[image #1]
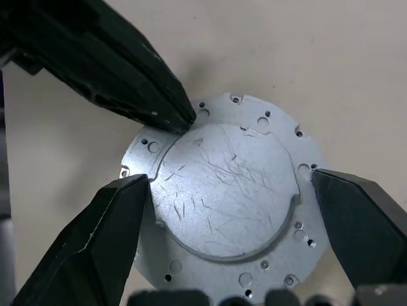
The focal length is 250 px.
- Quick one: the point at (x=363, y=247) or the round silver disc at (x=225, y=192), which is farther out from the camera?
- Checking the round silver disc at (x=225, y=192) against the point at (x=363, y=247), the farther from the camera turns out to be the round silver disc at (x=225, y=192).
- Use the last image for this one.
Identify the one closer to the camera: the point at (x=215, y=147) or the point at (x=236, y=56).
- For the point at (x=215, y=147) versus the point at (x=236, y=56), closer to the camera is the point at (x=215, y=147).
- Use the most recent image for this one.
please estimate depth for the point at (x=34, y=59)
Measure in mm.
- The z-distance from the camera to the point at (x=34, y=59) is 84 mm.
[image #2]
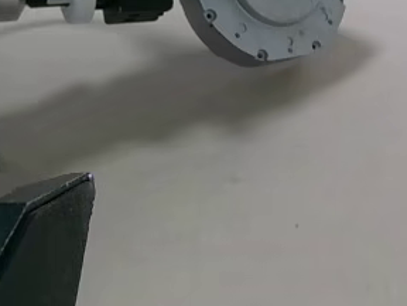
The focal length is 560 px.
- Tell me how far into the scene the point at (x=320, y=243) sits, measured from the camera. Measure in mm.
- The image puts the point at (x=320, y=243) at a depth of 219 mm.
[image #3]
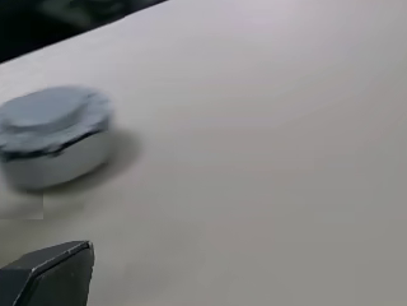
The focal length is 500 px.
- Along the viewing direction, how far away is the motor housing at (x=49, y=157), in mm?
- From the viewpoint of this photo, the motor housing at (x=49, y=157) is 324 mm away.
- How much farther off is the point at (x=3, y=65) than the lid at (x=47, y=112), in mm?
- The front-to-back separation from the lid at (x=47, y=112) back to the point at (x=3, y=65) is 266 mm.
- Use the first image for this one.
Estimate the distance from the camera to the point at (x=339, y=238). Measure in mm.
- The z-distance from the camera to the point at (x=339, y=238) is 80 mm.
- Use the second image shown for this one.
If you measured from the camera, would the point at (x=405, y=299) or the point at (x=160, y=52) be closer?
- Of the point at (x=160, y=52) and the point at (x=405, y=299), the one nearer the lens is the point at (x=405, y=299).
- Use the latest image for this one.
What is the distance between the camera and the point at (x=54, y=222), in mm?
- The camera sees the point at (x=54, y=222) at a depth of 303 mm.
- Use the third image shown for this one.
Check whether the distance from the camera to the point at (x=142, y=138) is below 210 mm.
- nope
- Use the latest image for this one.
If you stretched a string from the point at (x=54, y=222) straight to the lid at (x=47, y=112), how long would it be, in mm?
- A straight line from the point at (x=54, y=222) to the lid at (x=47, y=112) would be 85 mm long.
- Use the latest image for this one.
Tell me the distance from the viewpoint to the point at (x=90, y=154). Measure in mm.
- The camera sees the point at (x=90, y=154) at a depth of 340 mm.
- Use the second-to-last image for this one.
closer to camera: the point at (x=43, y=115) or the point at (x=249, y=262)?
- When the point at (x=43, y=115) and the point at (x=249, y=262) are compared by distance to the camera, the closer is the point at (x=249, y=262).
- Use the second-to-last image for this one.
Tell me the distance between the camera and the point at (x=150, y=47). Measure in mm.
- In camera coordinates, the point at (x=150, y=47) has a depth of 342 mm.
